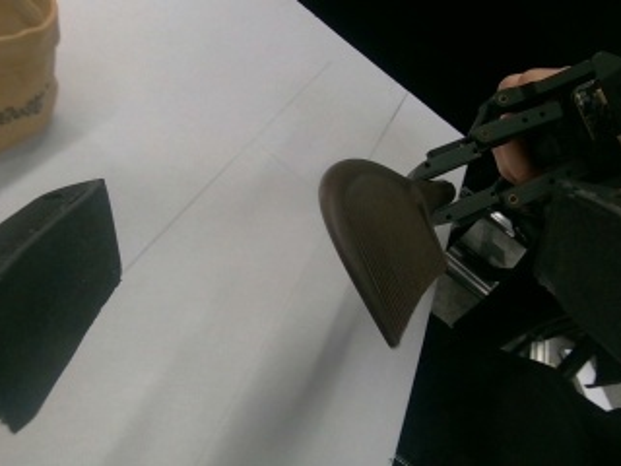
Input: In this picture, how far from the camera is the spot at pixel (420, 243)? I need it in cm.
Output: 16.7 centimeters
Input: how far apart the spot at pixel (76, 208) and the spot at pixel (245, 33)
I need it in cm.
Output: 39.3 centimeters
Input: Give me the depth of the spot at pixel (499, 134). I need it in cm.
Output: 22.7 centimeters
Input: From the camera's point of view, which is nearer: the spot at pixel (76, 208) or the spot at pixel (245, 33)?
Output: the spot at pixel (76, 208)
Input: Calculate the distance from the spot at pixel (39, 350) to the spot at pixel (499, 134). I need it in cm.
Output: 22.8 centimeters
